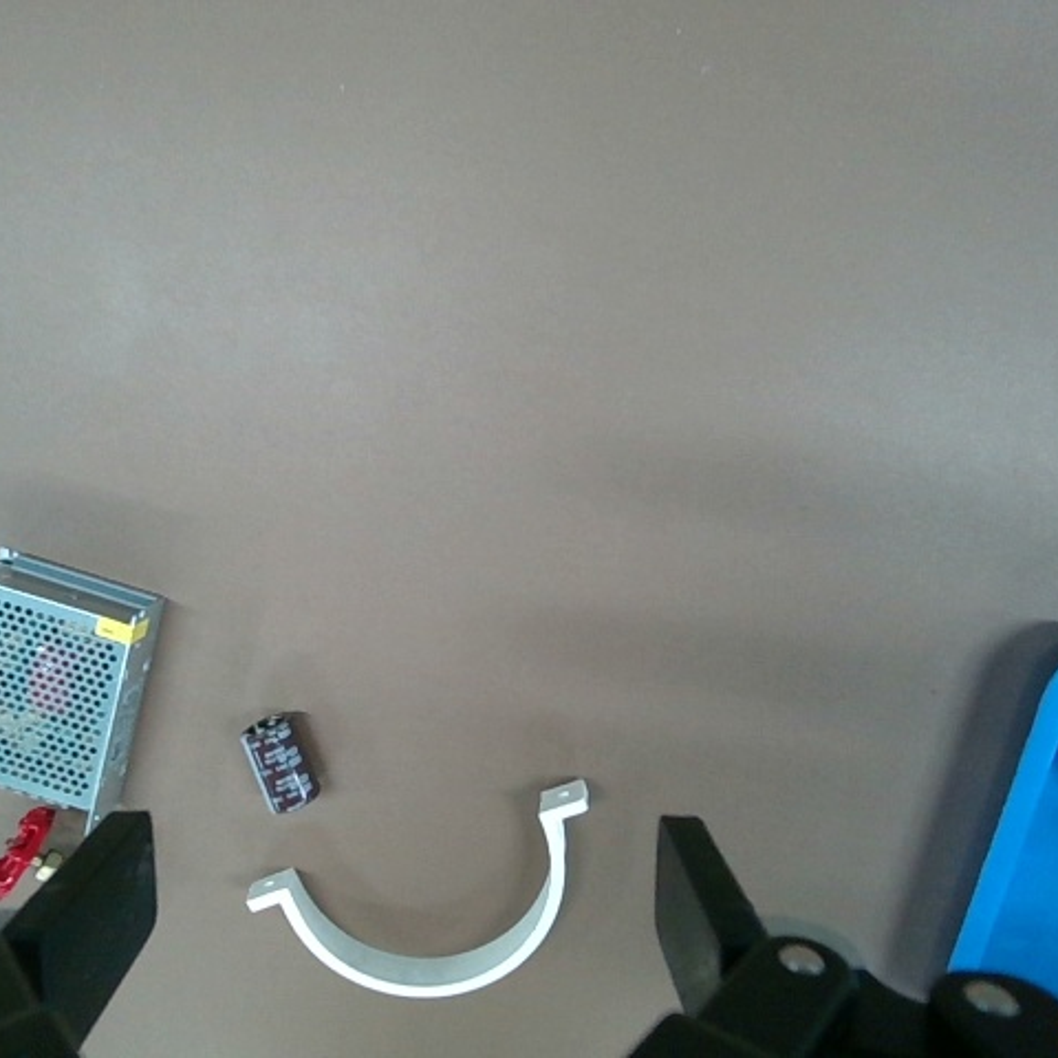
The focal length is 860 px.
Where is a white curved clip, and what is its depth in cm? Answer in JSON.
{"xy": [395, 975], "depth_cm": 48.2}
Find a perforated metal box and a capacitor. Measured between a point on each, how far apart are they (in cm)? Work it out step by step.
Perforated metal box: at (47, 644), depth: about 44.1 cm
Capacitor: at (278, 759), depth: about 45.5 cm
Offset in the image plane: about 13.3 cm
Depth offset = 45.5 - 44.1 = 1.4 cm
Total distance = sqrt(offset in the image plane^2 + depth offset^2) = sqrt(13.3^2 + 1.4^2) = 13.4 cm
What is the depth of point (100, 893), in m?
0.13
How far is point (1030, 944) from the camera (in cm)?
46.5
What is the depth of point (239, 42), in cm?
42.0
